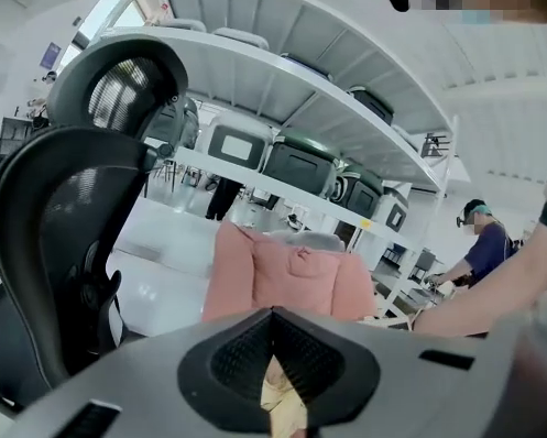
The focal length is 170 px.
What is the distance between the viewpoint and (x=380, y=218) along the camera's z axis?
88.2cm

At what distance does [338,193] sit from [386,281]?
97.3cm

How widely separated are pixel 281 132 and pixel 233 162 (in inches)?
9.27

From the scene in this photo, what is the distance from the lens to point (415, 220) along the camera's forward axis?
358.0 cm

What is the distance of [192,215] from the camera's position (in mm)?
1015

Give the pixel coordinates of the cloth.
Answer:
[283,412]

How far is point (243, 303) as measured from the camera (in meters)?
0.405

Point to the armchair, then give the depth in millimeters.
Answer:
[287,280], 496 millimeters

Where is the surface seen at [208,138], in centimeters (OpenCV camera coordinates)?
(-26.9, -34.0, 62.6)

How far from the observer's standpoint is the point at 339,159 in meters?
0.639

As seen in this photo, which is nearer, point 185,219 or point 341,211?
point 341,211

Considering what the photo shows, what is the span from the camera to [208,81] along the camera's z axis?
703mm

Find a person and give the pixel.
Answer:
[487,245]

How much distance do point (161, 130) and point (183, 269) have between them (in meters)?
0.574

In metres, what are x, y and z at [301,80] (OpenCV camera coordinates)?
(0.100, -0.484, 0.482)

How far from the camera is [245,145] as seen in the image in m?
0.678

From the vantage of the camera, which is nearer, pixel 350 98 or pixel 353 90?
pixel 350 98

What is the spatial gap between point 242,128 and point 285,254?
0.545 m

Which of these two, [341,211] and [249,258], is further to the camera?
[341,211]

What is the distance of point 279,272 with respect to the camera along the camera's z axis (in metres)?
0.490
